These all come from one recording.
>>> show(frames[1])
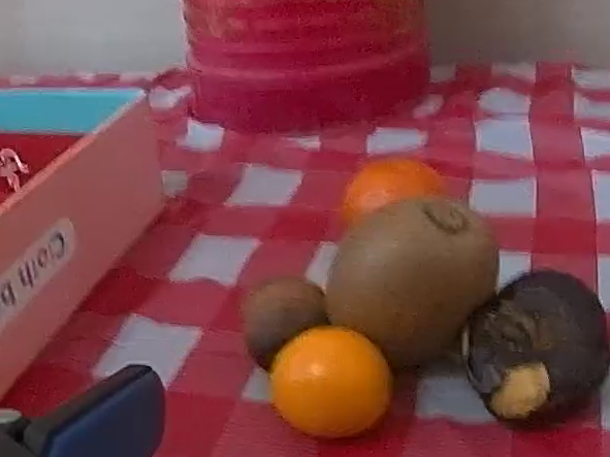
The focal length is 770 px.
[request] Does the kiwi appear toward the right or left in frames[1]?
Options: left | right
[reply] right
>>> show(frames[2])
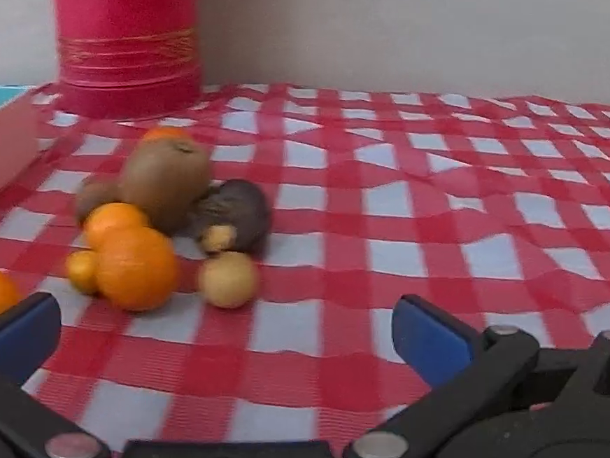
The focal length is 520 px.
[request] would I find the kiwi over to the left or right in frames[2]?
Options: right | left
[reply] left
